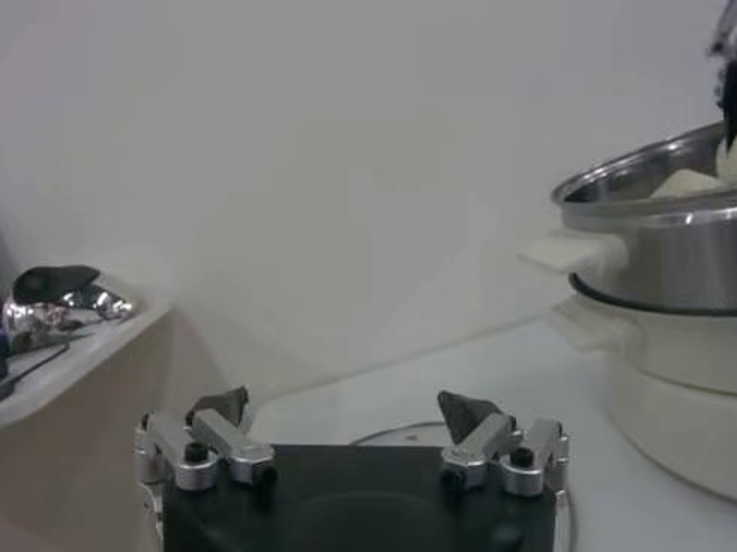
Query: Please determine how far apart the point at column 424, row 311 and the point at column 23, row 161 are.
(A) 130.9 centimeters
(B) 63.7 centimeters
Result: B
Query: Determine the distance from the point at column 509, row 348 to the point at column 400, row 425.
(A) 9.0 centimeters
(B) 13.3 centimeters
(C) 19.6 centimeters
Result: C
Query: Tell me the distance from the camera to the point at column 23, row 161.
(A) 41.5 centimeters
(B) 114.1 centimeters
(C) 189.3 centimeters
(D) 68.8 centimeters
Result: D
Query: Tell me how far into the scene the point at column 424, row 311 sits, measured from the camera.
(A) 35.3 centimeters
(B) 74.5 centimeters
Result: B
Query: So how far away from us is the point at column 400, row 425 in this picture?
(A) 22.9 centimeters
(B) 36.8 centimeters
(C) 59.1 centimeters
Result: C
Query: Depth reading at the point at column 409, row 80?
(A) 37.2 centimeters
(B) 66.9 centimeters
Result: B
Query: What's the range from the camera to the point at column 128, row 176?
(A) 34.9 centimeters
(B) 69.5 centimeters
Result: B
